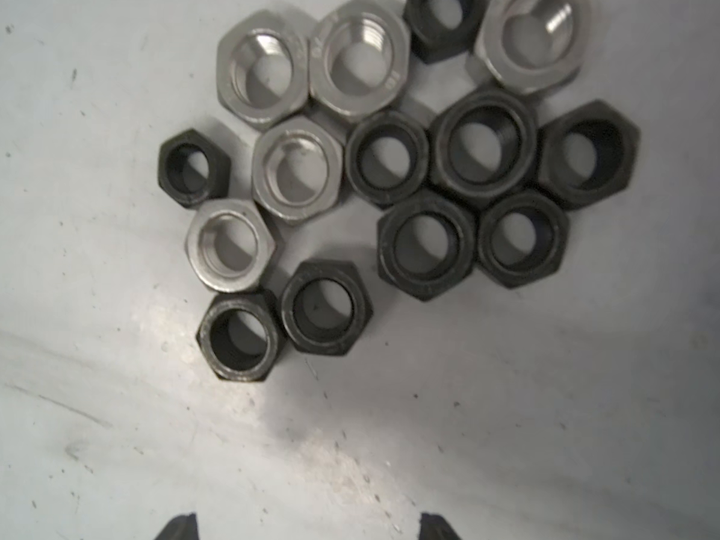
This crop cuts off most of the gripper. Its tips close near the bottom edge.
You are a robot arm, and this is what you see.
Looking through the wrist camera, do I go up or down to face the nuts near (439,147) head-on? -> up
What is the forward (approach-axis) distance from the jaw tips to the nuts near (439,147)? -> 0.042 meters
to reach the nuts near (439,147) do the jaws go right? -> yes
